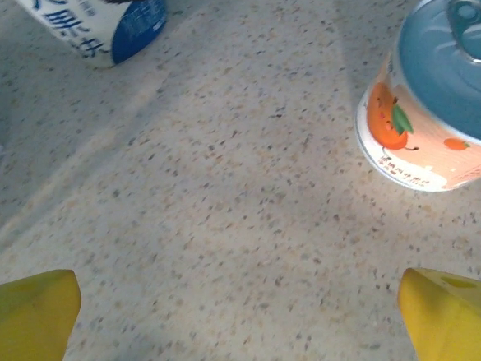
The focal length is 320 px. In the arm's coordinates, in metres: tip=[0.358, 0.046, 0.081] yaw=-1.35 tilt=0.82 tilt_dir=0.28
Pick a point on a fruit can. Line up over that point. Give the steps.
Fruit can: at (437, 106)
Spot straight below the gripper: (245, 286)
Offset right in the picture ≈ 0.074 m
Offset up in the picture ≈ 0.061 m
Picture right, in the arm's axes = (cos(yaw), sin(yaw)) = (cos(-1.35), sin(-1.35)) = (0.219, -0.976)
Picture up, in the arm's axes = (-sin(yaw), cos(yaw)) = (0.976, 0.219)
Move = offset right × picture right + offset up × picture up = 0.074 × (0.219, -0.976) + 0.061 × (0.976, 0.219) = (0.076, -0.059) m
New position = tip + move = (0.358, 0.046) + (0.076, -0.059) = (0.434, -0.013) m
Distance to move = √(0.076² + (-0.059)²) = 0.096 m
Already lined up (within 0.02 m)? 0.096 ≥ 0.02, so no
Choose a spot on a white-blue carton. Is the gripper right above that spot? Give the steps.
White-blue carton: at (92, 7)
Spot straight below the gripper: (245, 286)
Offset right in the picture ≈ -0.072 m
Offset up in the picture ≈ 0.131 m
Picture right, in the arm's axes = (cos(yaw), sin(yaw)) = (cos(-1.35), sin(-1.35)) = (0.219, -0.976)
Picture up, in the arm's axes = (-sin(yaw), cos(yaw)) = (0.976, 0.219)
Move = offset right × picture right + offset up × picture up = -0.072 × (0.219, -0.976) + 0.131 × (0.976, 0.219) = (0.112, 0.099) m
New position = tip + move = (0.358, 0.046) + (0.112, 0.099) = (0.470, 0.145) m
Distance to move = √(0.112² + 0.099²) = 0.149 m
Lined up (within 0.02 m)? 0.149 ≥ 0.02, so no
